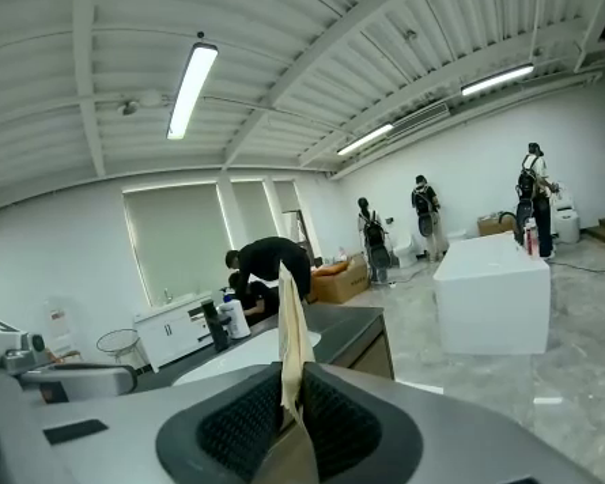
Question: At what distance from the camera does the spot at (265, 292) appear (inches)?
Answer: 90.6 inches

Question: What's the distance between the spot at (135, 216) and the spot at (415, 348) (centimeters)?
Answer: 379.5 centimeters

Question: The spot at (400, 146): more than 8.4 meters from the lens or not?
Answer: No

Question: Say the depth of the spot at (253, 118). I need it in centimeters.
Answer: 256.6 centimeters

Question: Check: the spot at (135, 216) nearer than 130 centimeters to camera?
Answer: No

